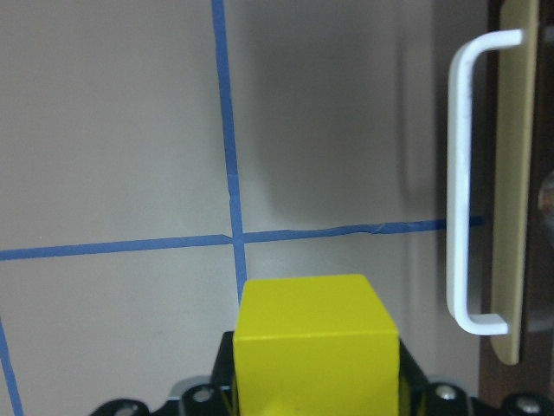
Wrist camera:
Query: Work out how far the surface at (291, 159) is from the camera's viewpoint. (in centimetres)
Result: 36.3 cm
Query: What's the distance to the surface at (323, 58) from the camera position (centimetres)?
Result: 34.5 cm
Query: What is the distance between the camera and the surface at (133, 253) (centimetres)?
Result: 37.7 cm
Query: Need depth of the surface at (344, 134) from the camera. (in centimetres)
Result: 35.9 cm
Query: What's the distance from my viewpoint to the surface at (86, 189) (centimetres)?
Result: 36.3 cm
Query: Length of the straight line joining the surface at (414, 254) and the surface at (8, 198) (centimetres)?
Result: 38.0 cm
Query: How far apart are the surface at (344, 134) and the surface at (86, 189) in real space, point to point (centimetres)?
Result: 23.9 cm
